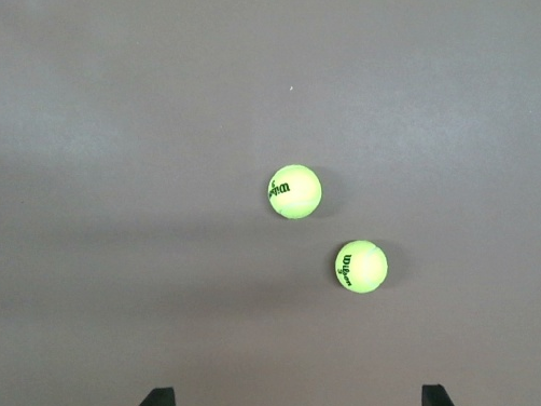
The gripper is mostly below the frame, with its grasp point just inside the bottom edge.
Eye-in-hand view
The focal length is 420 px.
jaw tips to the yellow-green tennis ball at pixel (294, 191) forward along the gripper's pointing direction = 0.355 meters
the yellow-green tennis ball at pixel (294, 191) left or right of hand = Left
